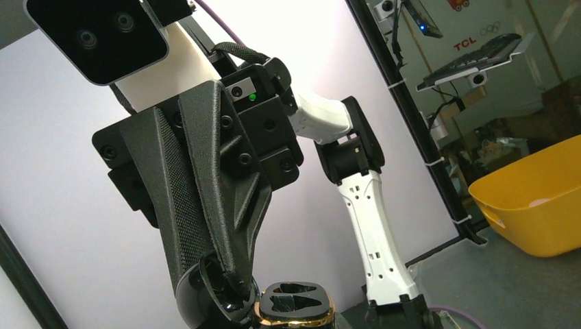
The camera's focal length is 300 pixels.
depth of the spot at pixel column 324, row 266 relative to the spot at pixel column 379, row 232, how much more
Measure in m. Around 0.312 meters.
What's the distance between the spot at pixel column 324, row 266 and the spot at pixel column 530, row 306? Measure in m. Around 0.406 meters.
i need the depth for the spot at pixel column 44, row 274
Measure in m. Around 0.733 meters.
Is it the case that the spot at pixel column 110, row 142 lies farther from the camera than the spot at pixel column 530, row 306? No.
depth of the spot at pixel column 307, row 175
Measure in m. Around 0.719 meters.
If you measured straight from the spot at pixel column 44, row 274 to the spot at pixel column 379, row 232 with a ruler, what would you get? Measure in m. Around 0.822 meters.
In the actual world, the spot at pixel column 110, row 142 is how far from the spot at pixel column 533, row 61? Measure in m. Around 3.257 meters.
